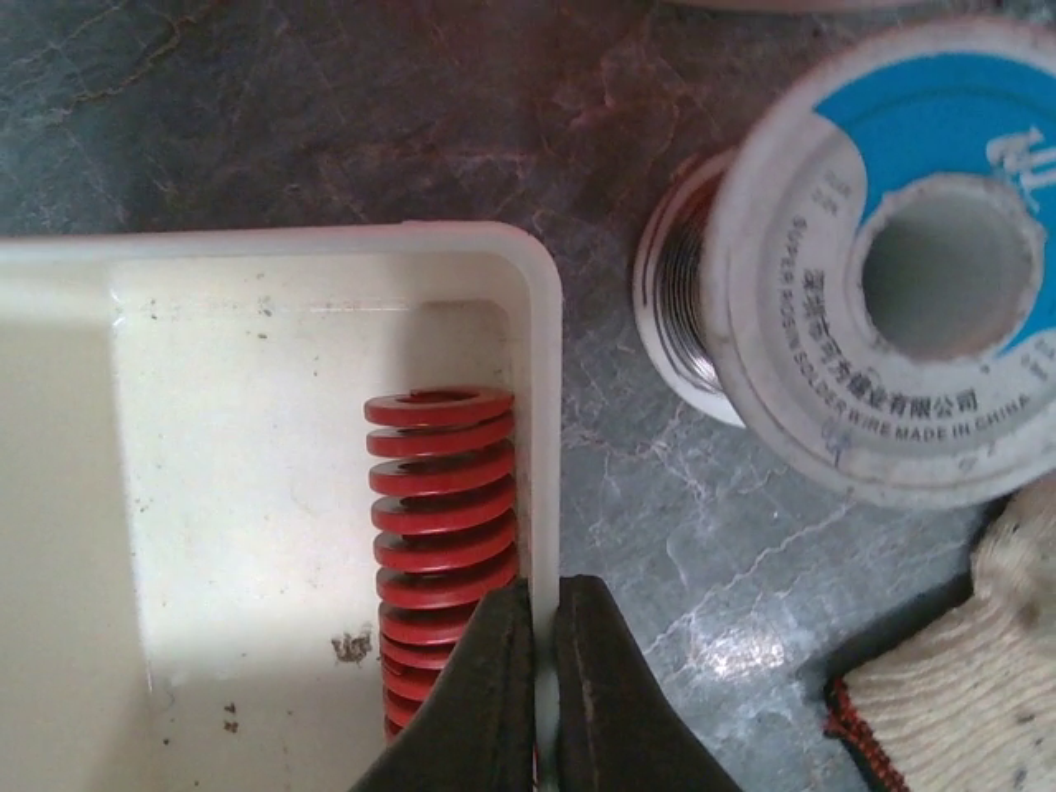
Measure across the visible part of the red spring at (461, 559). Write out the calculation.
Physical size: about 2.7 cm
Edge pixels: (379, 565), (516, 556)
Size in pixels = sqrt((516 - 379)^2 + (565 - 556)^2) = 137 px
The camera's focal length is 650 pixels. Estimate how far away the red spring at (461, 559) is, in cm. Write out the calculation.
Depth = focal length * physical size / size in pixels = 650 * 2.7 / 137 = 12.8 cm
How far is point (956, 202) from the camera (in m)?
0.086
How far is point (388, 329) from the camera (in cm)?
14.4
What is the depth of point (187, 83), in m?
0.144
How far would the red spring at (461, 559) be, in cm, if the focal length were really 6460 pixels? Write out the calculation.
Depth = focal length * physical size / size in pixels = 6460 * 2.7 / 137 = 127.3 cm
